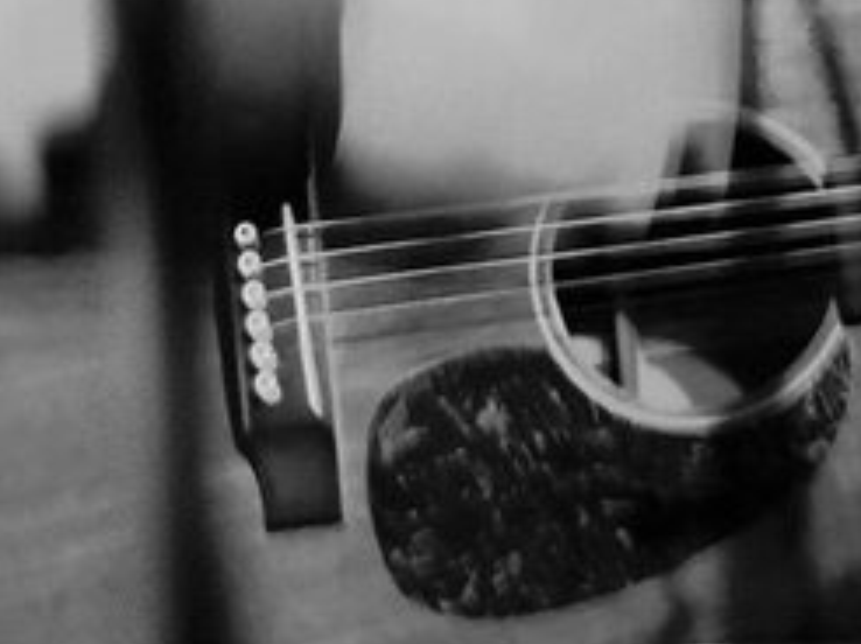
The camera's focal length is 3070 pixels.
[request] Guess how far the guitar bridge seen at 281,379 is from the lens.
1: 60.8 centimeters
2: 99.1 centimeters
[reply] 2
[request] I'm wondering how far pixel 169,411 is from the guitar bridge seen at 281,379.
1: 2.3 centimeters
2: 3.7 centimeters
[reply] 2
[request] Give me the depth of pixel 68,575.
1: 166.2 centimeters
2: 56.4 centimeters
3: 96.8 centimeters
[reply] 3
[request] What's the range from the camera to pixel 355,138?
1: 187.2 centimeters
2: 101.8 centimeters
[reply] 2
